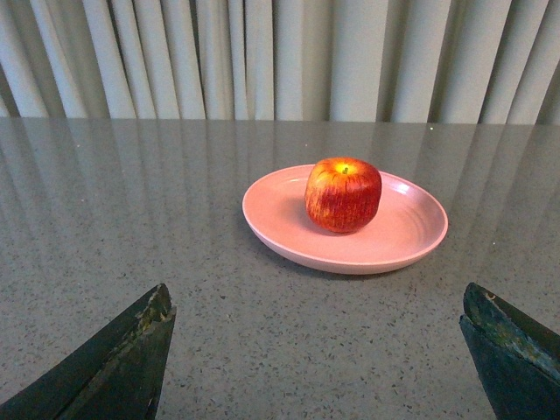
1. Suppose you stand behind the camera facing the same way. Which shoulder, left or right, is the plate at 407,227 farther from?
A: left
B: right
A
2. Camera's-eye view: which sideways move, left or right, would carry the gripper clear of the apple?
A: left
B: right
A
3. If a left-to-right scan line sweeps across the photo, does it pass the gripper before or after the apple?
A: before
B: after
A
